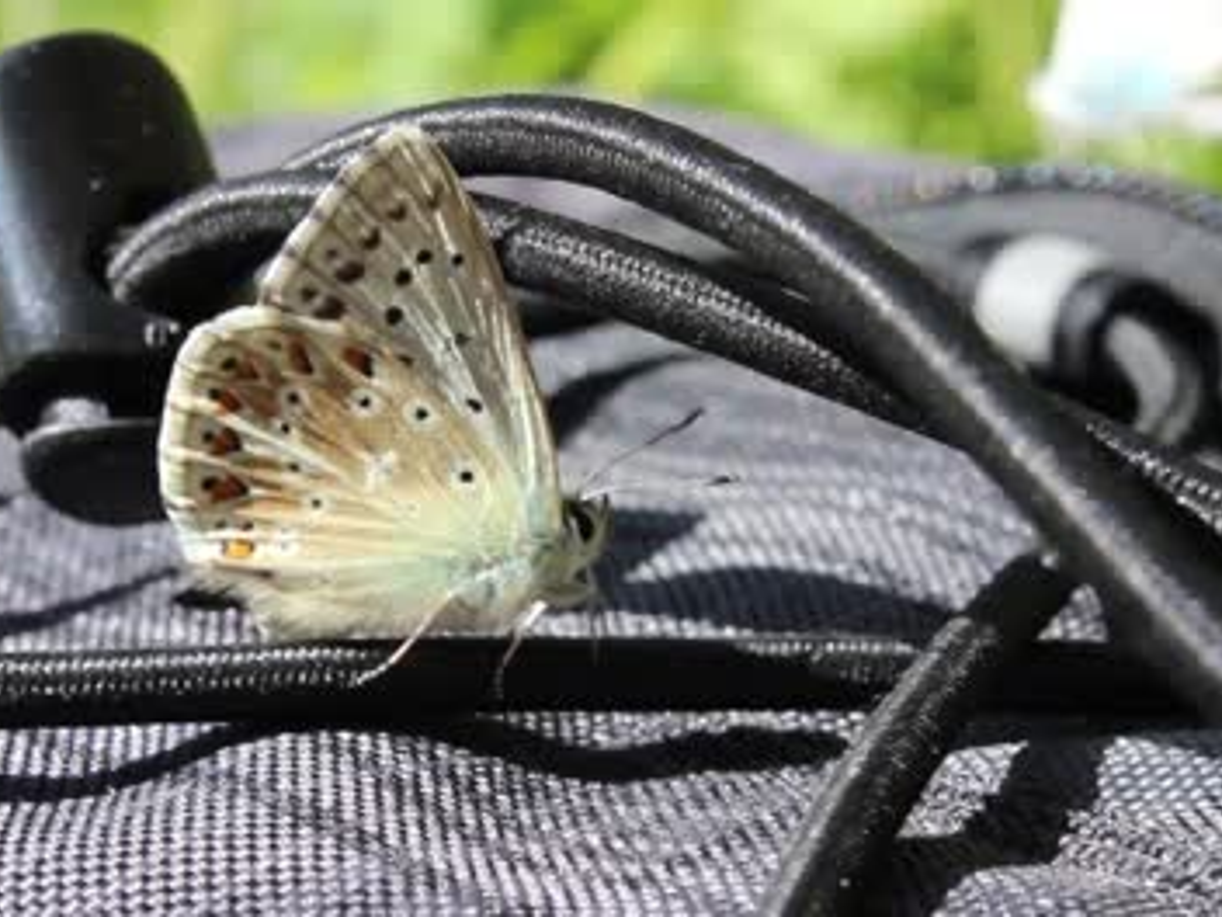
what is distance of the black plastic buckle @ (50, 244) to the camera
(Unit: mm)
168mm or so.

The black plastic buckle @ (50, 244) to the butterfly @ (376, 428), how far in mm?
Best guess: 22mm.

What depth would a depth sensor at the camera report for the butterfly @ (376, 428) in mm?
Depth: 153mm.

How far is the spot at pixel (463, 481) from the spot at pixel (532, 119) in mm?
Just about 15mm.

